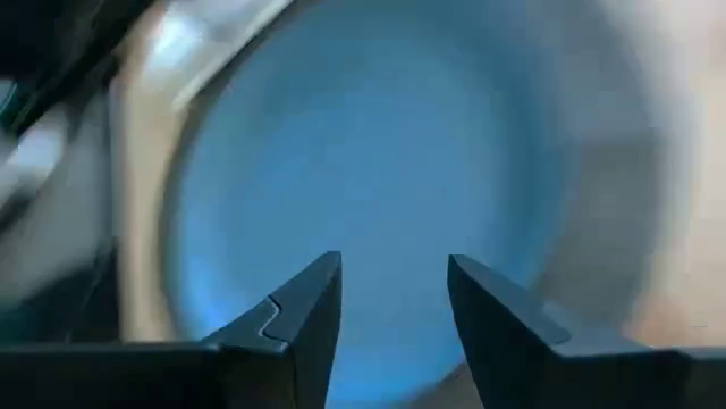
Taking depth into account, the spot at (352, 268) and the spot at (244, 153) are 14.2cm apart.
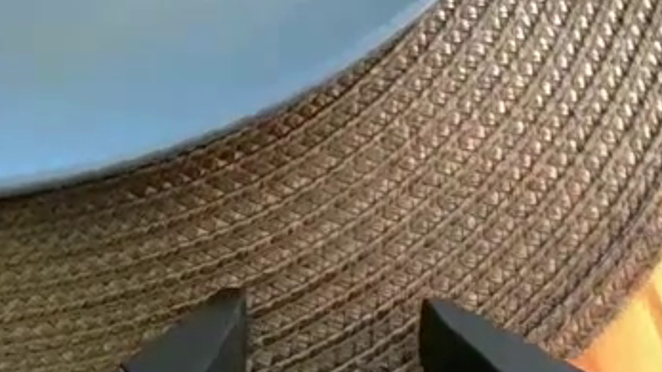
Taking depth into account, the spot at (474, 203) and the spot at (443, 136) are 1.5cm apart.
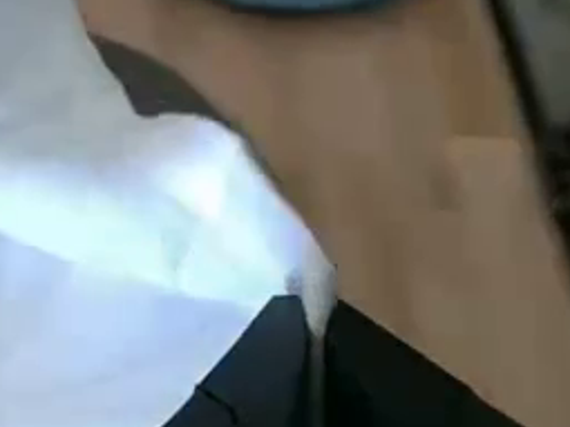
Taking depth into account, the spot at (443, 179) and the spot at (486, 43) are 13.3cm apart.
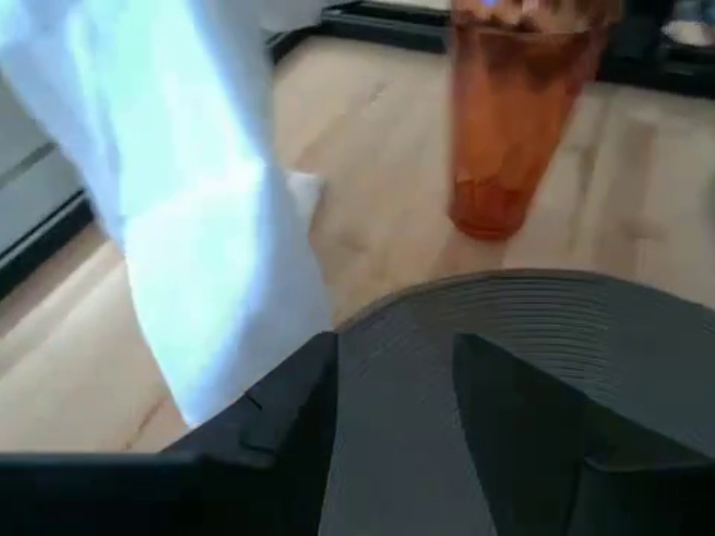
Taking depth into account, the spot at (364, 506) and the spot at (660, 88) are 51.3cm apart.
